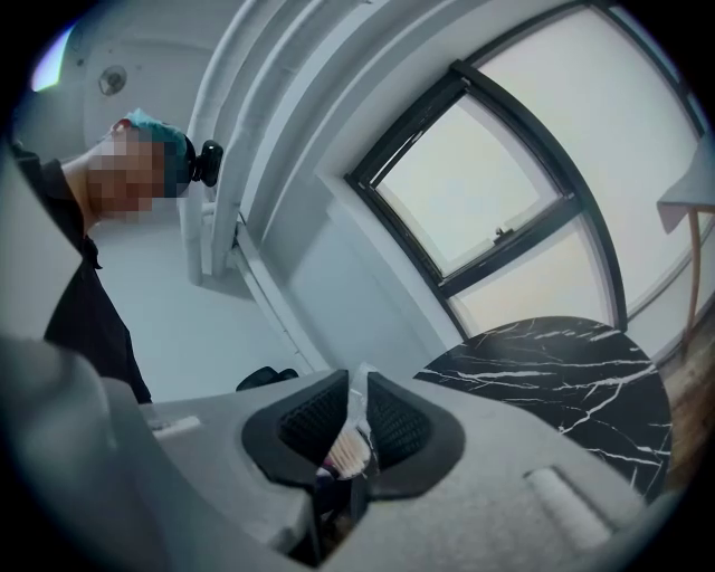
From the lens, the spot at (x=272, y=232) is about 1.093 meters away.
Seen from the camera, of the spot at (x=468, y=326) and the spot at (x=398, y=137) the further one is the spot at (x=468, y=326).
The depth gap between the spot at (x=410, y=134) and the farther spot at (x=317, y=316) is 0.403 meters.
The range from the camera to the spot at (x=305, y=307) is 1.137 meters.
